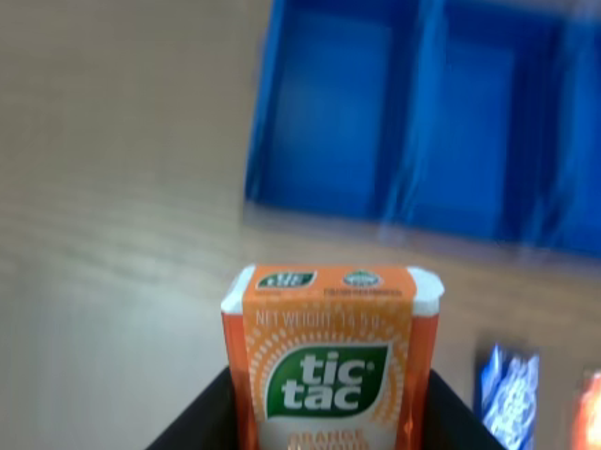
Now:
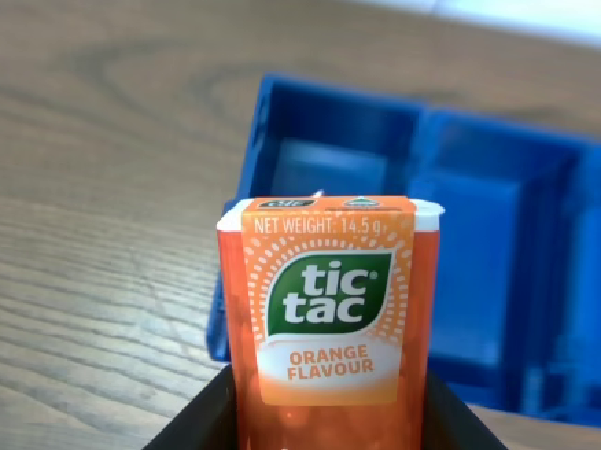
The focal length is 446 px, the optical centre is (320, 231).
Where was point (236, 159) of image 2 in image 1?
[252, 40]
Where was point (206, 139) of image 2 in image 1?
[222, 21]
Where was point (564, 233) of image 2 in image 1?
[559, 81]
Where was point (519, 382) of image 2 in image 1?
[522, 222]
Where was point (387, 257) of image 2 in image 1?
moved
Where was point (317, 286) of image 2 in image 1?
moved
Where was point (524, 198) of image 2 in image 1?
[518, 69]
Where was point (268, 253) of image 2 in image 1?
moved
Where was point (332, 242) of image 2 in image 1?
moved
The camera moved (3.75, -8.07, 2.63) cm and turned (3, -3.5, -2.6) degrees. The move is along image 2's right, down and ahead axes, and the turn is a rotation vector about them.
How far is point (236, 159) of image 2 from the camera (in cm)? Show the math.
Same point in image 1: (252, 40)
Lens distortion: small
Corrected for the turn = (252, 40) rotated by (-3, 3.5, 2.6) degrees = (289, 66)
Disparity in y = 66 - 159 = -93 px
Pixels from centre = 66 - 231 = -165 px
Depth = (focal length × move down - pixels from centre × move ahead) / disparity = (446 × (-8.07) - (-165) × 2.63) / (-93) = (-3599.22 - (-433.95)) / (-93) = -3165.27 / (-93) = 34.0 cm
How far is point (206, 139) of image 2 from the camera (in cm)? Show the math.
Same point in image 1: (222, 21)
Lens distortion: small
Corrected for the turn = (222, 21) rotated by (-3, 3.5, 2.6) degrees = (261, 47)
Disparity in y = 47 - 139 = -92 px
Pixels from centre = 47 - 231 = -184 px
Depth = (focal length × move down - pixels from centre × move ahead) / disparity = (446 × (-8.07) - (-184) × 2.63) / (-92) = (-3599.22 - (-483.92)) / (-92) = -3115.3 / (-92) = 33.9 cm
